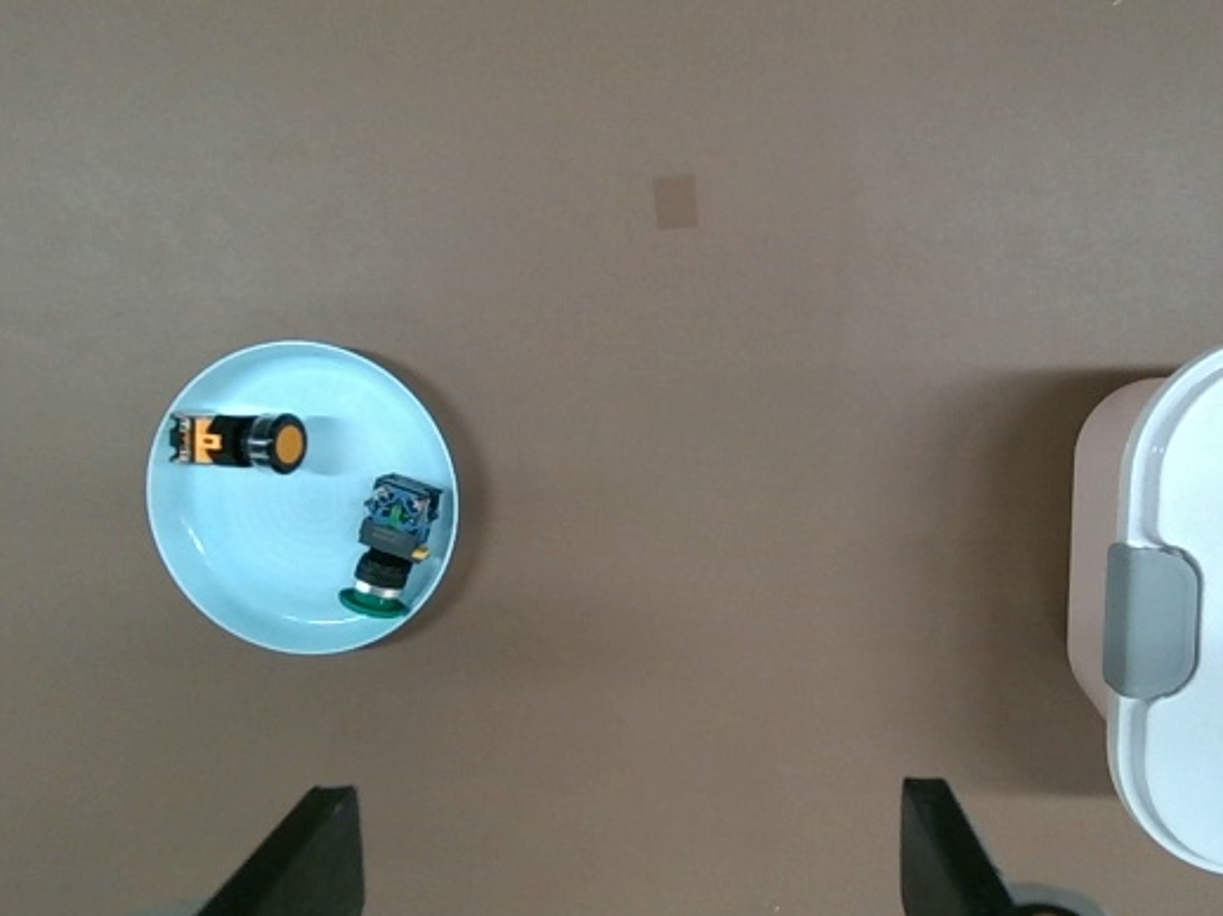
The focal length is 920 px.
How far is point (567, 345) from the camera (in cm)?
53.4
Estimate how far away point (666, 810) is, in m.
0.565
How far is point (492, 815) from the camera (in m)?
0.571
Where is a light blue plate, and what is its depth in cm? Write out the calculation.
Pixel: (258, 548)
Opposite edges: (147, 498), (456, 498)
Size in pixels = 456 - 147 = 309 px
Actual size ≈ 18.6 cm
Depth = focal length × actual size / size in pixels = 920 × 18.6 / 309 = 55.4 cm
